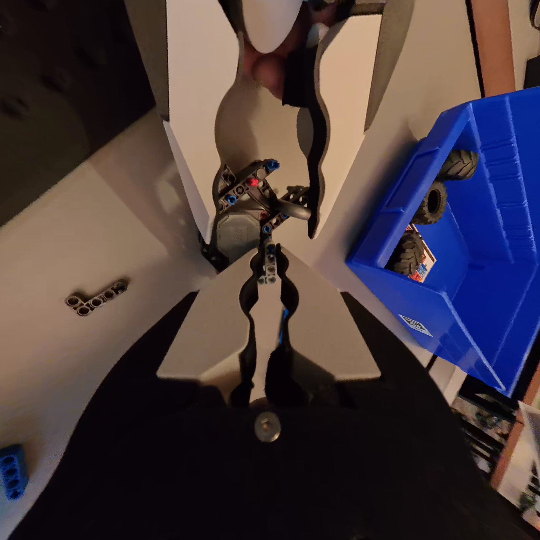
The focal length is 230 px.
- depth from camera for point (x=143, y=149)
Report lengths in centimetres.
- 14.6cm
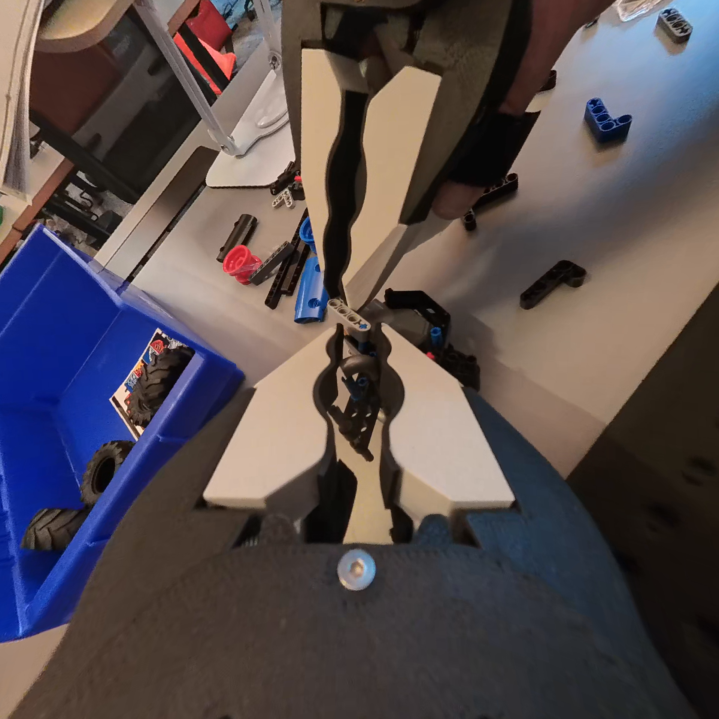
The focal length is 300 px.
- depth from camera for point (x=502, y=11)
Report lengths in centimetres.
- 7.0cm
